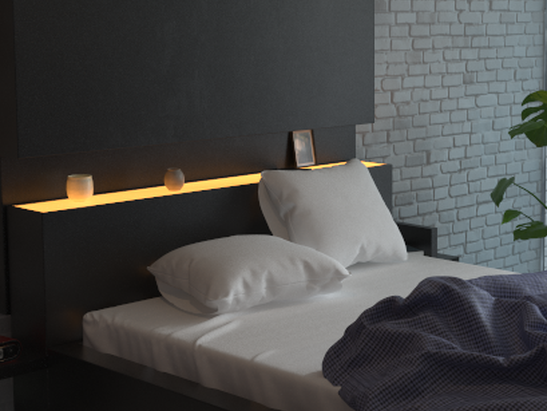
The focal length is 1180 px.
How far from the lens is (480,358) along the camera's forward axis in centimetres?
289

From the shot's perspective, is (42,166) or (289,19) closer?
(42,166)

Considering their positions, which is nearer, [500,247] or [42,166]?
[42,166]

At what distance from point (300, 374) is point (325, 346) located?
0.27 metres

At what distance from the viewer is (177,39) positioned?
4.24 m

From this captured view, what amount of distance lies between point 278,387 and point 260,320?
544 millimetres

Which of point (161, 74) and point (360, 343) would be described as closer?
point (360, 343)

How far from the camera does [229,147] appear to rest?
15.1 ft

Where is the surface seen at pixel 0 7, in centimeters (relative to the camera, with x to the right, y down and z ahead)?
(-87, -63, 385)

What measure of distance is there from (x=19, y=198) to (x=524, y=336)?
180cm

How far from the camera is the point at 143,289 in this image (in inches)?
162

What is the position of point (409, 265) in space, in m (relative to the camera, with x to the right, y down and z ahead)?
(0.52, 0.23, 4.51)

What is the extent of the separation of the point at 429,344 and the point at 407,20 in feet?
8.68

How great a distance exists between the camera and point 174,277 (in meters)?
3.99

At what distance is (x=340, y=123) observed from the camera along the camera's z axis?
4844 mm

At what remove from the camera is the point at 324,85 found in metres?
4.76

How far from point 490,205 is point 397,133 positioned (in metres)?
0.82

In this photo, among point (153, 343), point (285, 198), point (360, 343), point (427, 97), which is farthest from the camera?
point (427, 97)

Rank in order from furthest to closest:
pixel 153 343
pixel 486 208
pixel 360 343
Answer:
pixel 486 208
pixel 153 343
pixel 360 343

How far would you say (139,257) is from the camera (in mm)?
4101

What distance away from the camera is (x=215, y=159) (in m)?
4.57

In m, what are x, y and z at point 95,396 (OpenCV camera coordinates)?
(-0.54, 0.58, 3.71)

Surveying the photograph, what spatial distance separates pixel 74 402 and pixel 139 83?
1.10 m
